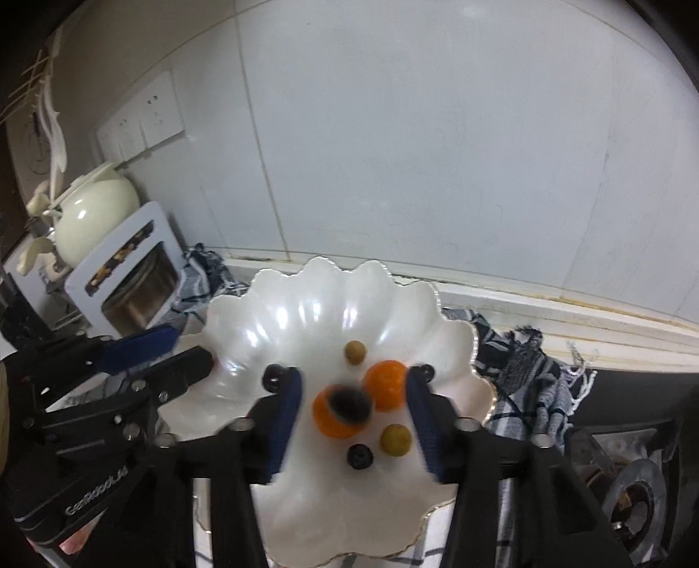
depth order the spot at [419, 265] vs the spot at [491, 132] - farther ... The spot at [419, 265]
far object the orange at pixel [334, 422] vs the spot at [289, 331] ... The spot at [289, 331]
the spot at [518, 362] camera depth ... 22cm
